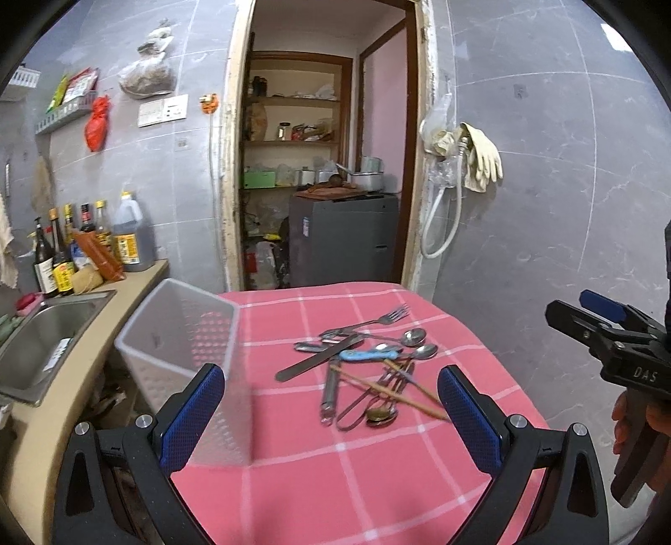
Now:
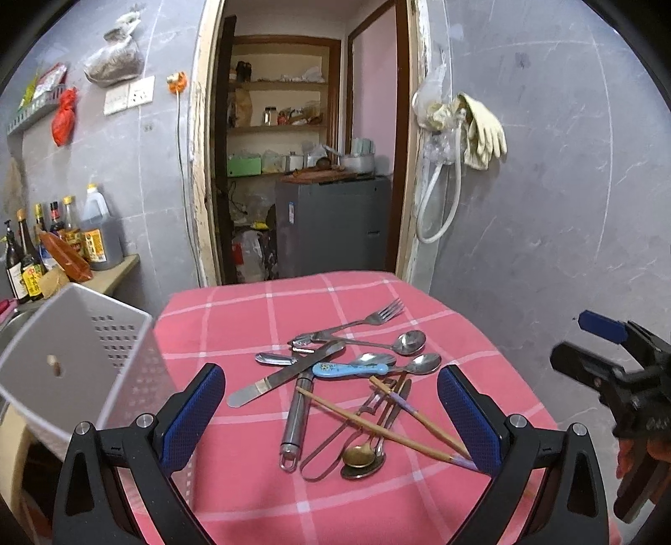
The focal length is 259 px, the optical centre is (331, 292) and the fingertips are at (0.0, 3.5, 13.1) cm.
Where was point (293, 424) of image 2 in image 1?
[330, 390]
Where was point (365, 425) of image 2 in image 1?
[382, 391]
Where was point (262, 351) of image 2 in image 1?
[298, 341]
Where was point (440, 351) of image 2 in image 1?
[436, 343]
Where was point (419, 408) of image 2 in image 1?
[421, 382]
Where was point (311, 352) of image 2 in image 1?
[337, 342]
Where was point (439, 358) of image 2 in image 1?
[436, 347]
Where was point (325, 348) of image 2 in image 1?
[348, 339]
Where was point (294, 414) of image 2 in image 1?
[330, 384]
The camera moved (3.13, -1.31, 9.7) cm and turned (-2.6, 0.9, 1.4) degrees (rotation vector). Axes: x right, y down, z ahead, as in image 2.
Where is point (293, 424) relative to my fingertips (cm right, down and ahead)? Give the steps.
In image 1: (330, 390)
Lens distortion: too large to triangulate
Depth ~ 21.7 cm
Right of the camera ~ -3.6 cm
Down from the camera ~ 12.3 cm
From the fingertips = (right, down, depth) - fingertips = (-3.6, 12.3, 21.7) - (0.0, 3.5, 13.1) = (-3.6, 8.8, 8.6) cm
Between the fingers? no
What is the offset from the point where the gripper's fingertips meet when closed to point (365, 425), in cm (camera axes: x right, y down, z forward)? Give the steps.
In image 1: (382, 391)
Lens distortion: too large to triangulate
Depth ~ 21.6 cm
Right of the camera ~ 3.1 cm
Down from the camera ~ 12.3 cm
From the fingertips = (right, down, depth) - fingertips = (3.1, 12.3, 21.6) - (0.0, 3.5, 13.1) = (3.1, 8.8, 8.5) cm
Between the fingers? no
